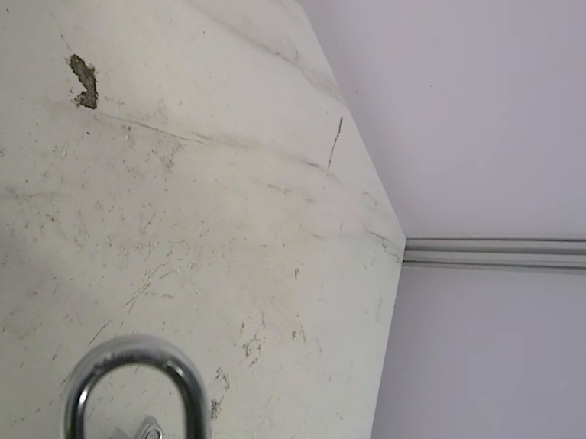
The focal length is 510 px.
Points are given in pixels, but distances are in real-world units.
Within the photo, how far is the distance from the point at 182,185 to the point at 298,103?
20.8 cm

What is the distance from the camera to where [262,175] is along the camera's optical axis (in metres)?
0.475

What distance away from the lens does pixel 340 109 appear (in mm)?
636

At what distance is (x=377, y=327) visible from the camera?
73.8cm

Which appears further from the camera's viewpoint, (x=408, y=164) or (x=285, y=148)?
(x=408, y=164)

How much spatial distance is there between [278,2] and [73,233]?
323mm

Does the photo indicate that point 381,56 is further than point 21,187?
Yes

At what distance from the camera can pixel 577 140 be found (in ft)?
2.199

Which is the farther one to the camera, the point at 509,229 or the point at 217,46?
the point at 509,229

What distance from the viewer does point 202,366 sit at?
0.390 m

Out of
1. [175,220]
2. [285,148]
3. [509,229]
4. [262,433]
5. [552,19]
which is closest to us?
[175,220]

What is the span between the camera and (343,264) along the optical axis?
0.641 m

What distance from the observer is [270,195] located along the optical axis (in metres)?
0.486

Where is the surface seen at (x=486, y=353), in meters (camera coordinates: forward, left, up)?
(0.792, -0.238, -0.165)

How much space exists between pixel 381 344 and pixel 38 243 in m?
0.571

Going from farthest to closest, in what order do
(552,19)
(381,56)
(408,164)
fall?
1. (408,164)
2. (381,56)
3. (552,19)

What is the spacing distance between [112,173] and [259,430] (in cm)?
26.5

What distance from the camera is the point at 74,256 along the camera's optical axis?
0.912 ft

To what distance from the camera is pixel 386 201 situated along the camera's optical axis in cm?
78.4

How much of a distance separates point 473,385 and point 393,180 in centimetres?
27.0

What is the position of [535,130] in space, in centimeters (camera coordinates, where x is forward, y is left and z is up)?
(67.0, -25.2, 9.3)

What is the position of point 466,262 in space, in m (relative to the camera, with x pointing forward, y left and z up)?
(0.859, -0.234, -0.057)

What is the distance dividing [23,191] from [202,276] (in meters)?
0.169
